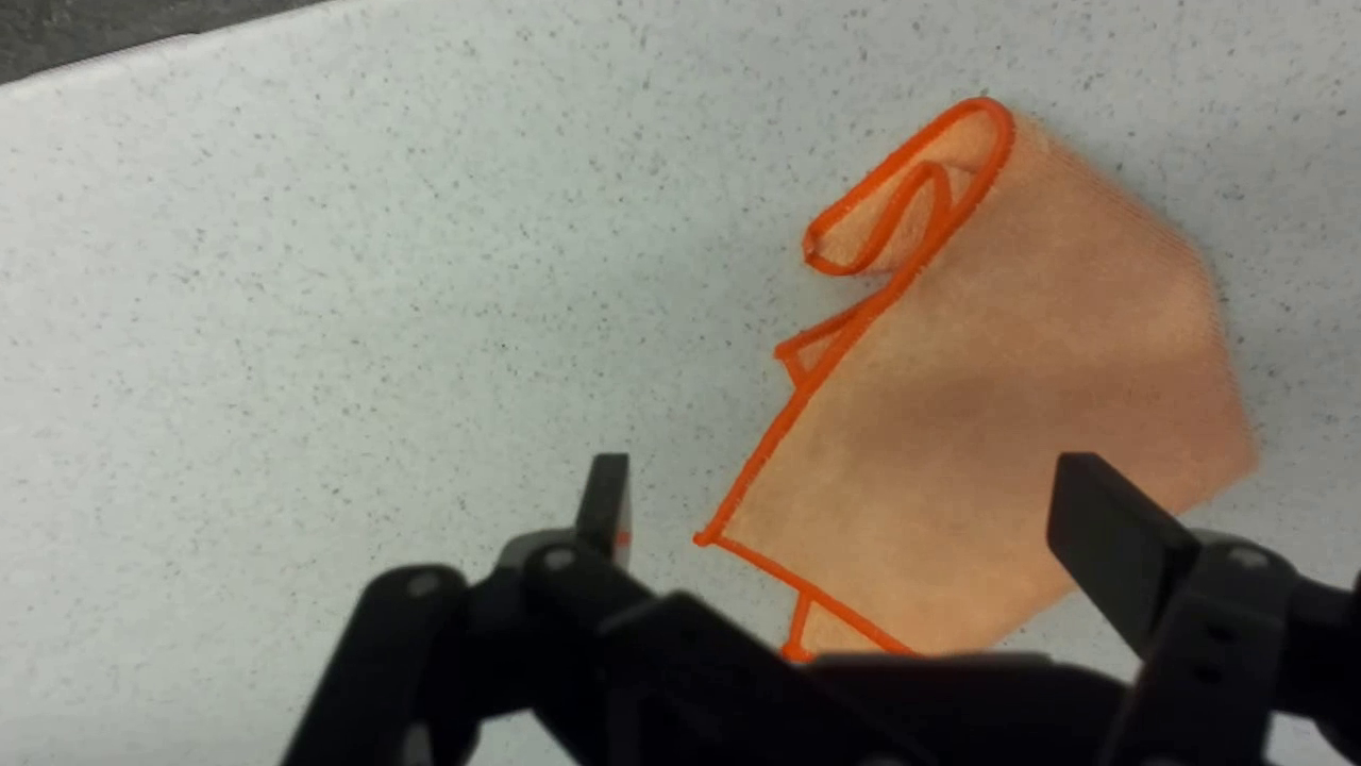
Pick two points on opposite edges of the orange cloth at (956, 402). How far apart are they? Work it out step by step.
Real size ~ 18.6 cm
Edges: (753, 562), (1173, 232)
Size in the image = sqrt((1173 - 753)**2 + (562 - 232)**2) = 534 px
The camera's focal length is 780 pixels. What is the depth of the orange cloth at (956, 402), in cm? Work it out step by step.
Distance from the camera = focal length * real size / size in the image = 780 * 18.6 / 534 = 27.2 cm
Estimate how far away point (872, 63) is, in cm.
24.1
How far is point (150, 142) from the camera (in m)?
0.259
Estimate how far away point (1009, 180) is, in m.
0.228
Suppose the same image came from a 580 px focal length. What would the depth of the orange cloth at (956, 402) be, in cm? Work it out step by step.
Distance from the camera = focal length * real size / size in the image = 580 * 18.6 / 534 = 20.2 cm
